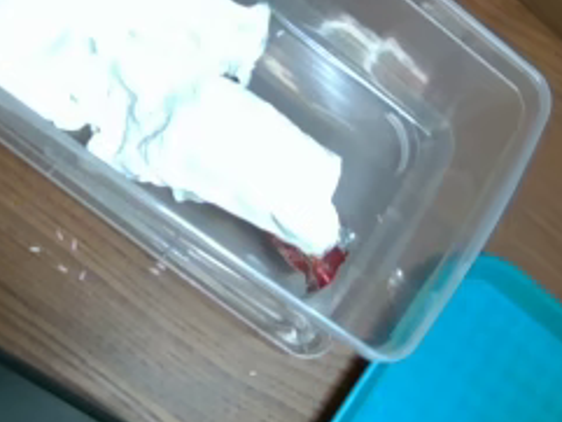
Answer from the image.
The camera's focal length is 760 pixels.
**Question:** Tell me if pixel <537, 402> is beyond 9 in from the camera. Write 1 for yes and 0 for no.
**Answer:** 1

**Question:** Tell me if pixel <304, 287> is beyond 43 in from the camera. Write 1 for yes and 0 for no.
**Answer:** 0

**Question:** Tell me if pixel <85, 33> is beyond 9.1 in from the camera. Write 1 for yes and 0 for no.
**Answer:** 1

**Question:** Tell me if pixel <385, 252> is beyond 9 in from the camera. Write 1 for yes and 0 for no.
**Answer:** 1

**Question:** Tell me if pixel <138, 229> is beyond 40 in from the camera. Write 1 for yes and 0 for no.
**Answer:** 0

